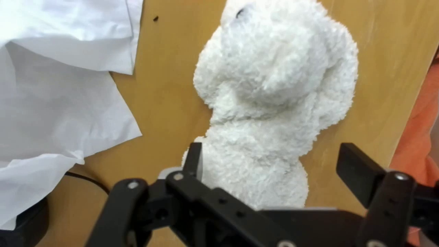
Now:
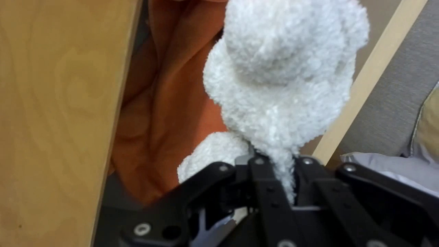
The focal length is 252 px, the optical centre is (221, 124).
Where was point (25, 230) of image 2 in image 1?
out of view
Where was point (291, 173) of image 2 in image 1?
on the gripper
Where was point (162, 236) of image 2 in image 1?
on the gripper
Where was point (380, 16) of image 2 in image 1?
out of view
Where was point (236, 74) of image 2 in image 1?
moved
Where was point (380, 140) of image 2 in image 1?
out of view
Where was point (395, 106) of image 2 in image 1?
out of view
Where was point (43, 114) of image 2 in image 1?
out of view
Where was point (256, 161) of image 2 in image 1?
on the gripper
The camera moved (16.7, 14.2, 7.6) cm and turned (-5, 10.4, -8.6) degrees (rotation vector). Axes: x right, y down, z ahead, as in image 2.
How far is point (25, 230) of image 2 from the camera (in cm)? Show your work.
Same point in image 1: out of view, so can't triangulate
Depth by eye: about 28.2 cm
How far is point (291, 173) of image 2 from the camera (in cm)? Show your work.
Same point in image 1: it moves with the camera, so can't triangulate
Depth by eye: about 12.9 cm
